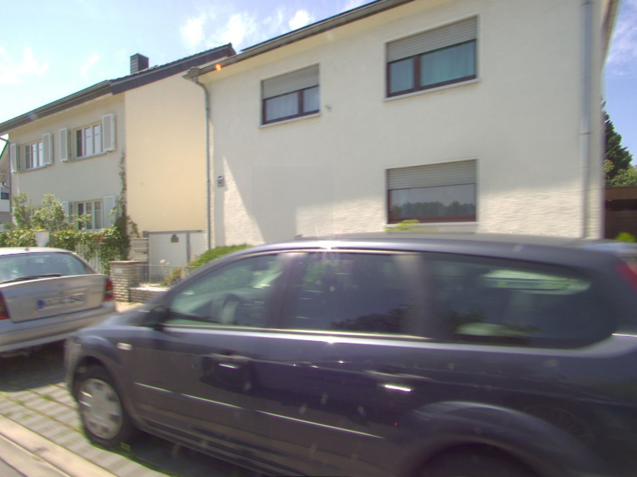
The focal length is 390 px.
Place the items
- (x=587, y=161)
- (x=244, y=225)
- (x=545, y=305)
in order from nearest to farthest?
(x=545, y=305)
(x=587, y=161)
(x=244, y=225)

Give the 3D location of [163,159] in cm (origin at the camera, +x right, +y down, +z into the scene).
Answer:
(-619, -304, 1543)

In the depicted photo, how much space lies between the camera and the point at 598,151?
7044mm

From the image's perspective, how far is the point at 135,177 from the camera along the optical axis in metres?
14.3

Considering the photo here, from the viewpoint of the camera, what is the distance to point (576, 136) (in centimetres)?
723

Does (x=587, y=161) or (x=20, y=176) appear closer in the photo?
(x=587, y=161)

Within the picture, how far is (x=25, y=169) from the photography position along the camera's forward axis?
1825 centimetres

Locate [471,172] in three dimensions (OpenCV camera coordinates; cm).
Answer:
(317, -132, 825)

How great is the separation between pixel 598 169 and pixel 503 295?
231 inches

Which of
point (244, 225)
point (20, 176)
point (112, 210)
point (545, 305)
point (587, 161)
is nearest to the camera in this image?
point (545, 305)

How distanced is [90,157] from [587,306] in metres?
16.9

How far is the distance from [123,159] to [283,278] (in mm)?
14150

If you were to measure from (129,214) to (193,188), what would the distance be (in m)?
3.23

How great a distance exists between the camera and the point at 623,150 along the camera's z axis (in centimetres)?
4756

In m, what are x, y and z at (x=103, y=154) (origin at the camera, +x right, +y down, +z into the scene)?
(-8.40, -3.15, 15.01)

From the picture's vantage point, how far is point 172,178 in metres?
15.8

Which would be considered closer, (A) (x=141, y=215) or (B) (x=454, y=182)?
(B) (x=454, y=182)

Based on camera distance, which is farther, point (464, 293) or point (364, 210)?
point (364, 210)

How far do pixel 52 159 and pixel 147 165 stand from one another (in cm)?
526

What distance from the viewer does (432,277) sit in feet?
5.97

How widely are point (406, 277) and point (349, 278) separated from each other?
119 cm

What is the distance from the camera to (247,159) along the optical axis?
37.3 feet

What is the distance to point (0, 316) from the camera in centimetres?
412
